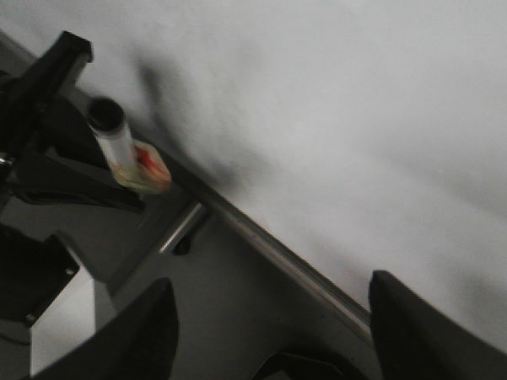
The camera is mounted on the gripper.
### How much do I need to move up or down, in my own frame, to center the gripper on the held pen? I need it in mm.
Just 18mm up.

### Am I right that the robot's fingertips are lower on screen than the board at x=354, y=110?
Yes.

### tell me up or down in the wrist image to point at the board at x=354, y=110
The answer is up.

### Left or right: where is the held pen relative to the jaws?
Left, no doubt.

